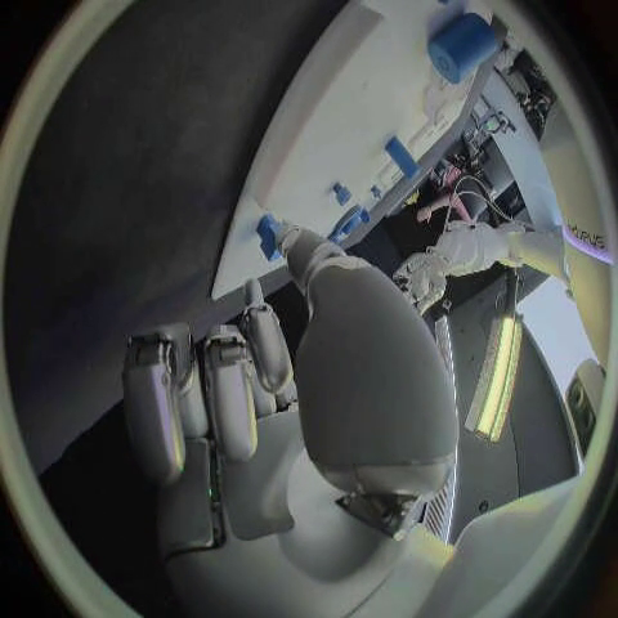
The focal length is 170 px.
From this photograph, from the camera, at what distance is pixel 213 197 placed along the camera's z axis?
0.088m

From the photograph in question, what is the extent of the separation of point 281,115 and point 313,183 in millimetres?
52

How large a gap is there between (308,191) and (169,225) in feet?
0.321

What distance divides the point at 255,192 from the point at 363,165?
0.114 metres

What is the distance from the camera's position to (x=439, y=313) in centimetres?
223.4

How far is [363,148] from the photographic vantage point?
114 mm

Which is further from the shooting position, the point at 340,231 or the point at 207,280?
the point at 340,231

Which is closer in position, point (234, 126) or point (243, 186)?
point (234, 126)

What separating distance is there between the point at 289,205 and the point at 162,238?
0.087m

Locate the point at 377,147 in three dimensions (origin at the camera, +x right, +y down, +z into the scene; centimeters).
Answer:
(6.8, -11.9, 12.5)

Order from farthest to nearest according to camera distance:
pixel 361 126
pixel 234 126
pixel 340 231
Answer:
pixel 340 231 → pixel 361 126 → pixel 234 126

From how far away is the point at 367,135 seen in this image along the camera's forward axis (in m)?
0.101

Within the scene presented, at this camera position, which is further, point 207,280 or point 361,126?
point 207,280

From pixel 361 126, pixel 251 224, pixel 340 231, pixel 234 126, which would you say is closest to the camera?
pixel 234 126

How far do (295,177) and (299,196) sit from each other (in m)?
0.023

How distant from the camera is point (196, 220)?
0.091 metres

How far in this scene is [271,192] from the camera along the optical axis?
0.302ft

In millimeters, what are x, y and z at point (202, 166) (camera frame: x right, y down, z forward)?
(-52, -57, 68)

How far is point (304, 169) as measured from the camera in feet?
0.311

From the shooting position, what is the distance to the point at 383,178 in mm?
225

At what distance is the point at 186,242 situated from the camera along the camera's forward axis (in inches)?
3.82

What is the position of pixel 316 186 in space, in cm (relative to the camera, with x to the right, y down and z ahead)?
(0.9, -7.6, 12.2)

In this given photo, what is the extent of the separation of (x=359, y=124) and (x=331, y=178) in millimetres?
45
